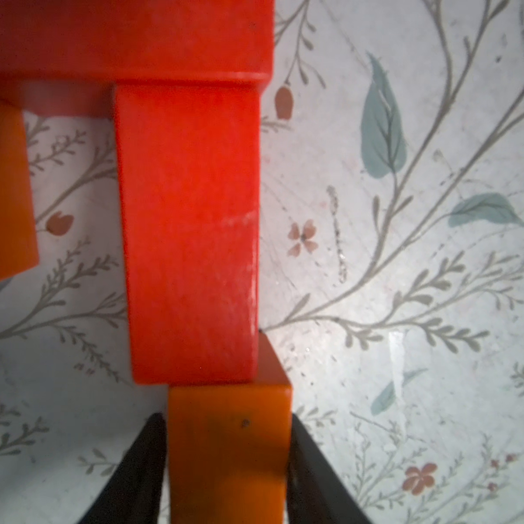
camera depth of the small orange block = 7.0 cm
